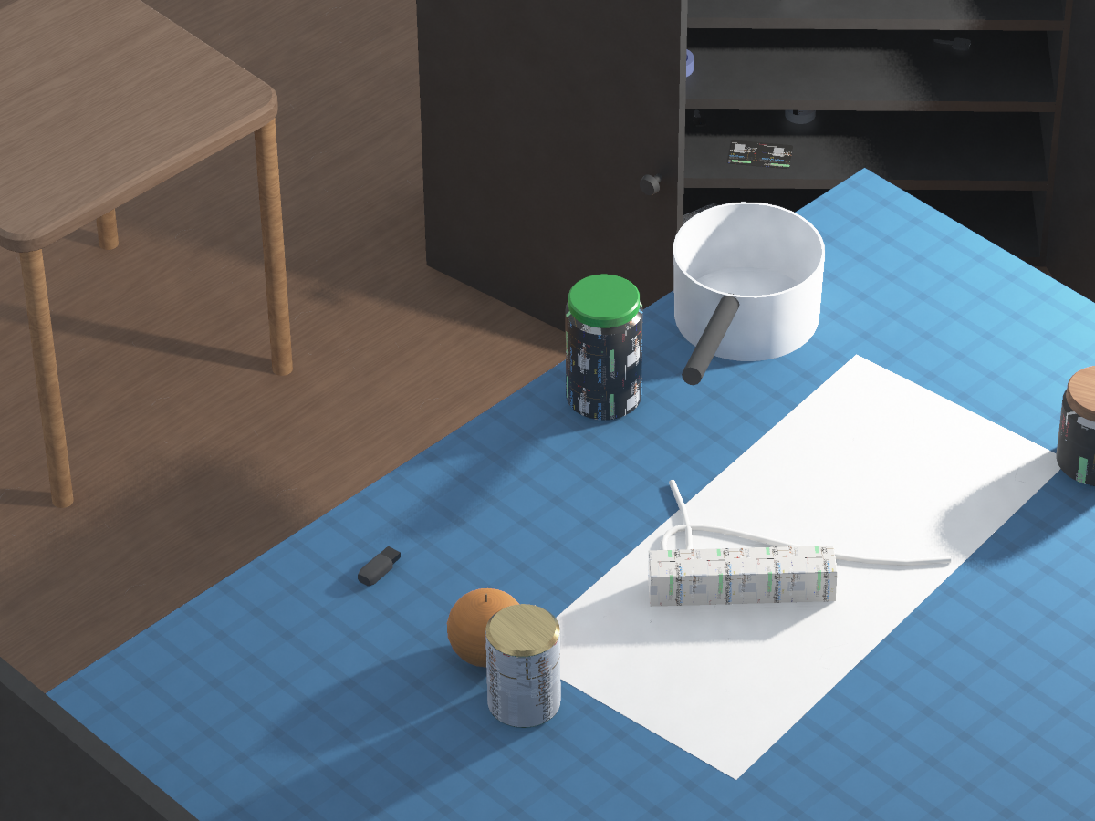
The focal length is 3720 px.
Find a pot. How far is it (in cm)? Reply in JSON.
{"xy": [745, 284], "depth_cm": 426.6}
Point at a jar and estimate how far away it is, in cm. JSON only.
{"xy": [603, 347], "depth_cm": 402.0}
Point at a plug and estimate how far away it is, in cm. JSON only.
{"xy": [378, 566], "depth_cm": 390.6}
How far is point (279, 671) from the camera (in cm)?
381.2
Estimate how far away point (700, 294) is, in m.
4.131
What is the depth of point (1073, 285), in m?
5.145
